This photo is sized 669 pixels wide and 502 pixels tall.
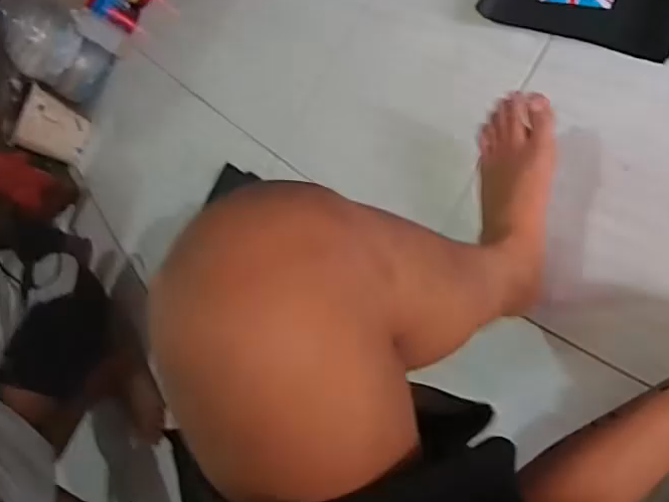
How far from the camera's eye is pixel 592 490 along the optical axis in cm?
36.9

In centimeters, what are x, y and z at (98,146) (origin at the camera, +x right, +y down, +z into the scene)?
(-66.1, -24.2, 159.5)

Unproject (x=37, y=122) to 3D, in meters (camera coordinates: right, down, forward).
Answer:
(-0.836, -0.285, 1.527)

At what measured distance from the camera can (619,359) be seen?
0.61m

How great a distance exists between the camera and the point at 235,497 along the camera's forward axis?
0.29 meters

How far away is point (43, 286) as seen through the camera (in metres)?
1.02

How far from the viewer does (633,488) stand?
14.62 inches

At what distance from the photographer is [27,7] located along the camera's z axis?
1.58 metres

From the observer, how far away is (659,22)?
25.28 inches

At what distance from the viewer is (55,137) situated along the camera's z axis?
157.6cm

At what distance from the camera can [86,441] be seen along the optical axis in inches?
46.89
